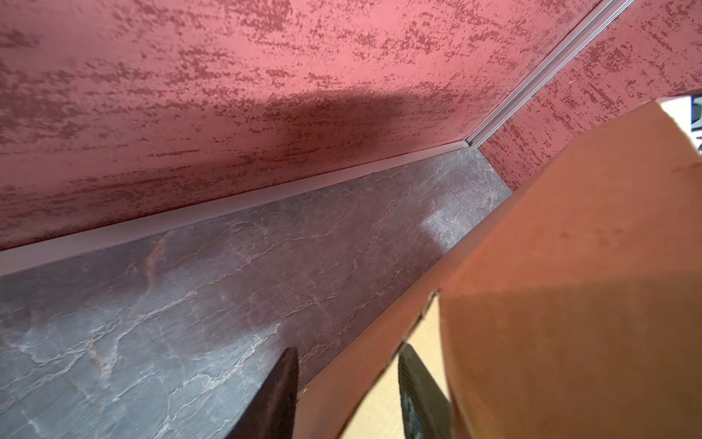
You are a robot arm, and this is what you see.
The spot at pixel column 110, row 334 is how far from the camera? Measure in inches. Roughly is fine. ~7 in.
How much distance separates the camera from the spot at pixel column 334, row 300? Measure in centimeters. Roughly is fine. ~28 cm.
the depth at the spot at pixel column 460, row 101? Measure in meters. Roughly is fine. ~0.44 m.
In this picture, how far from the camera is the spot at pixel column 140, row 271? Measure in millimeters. ~214 mm.
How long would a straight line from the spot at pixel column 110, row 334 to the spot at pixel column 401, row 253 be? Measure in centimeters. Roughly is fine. ~31 cm.
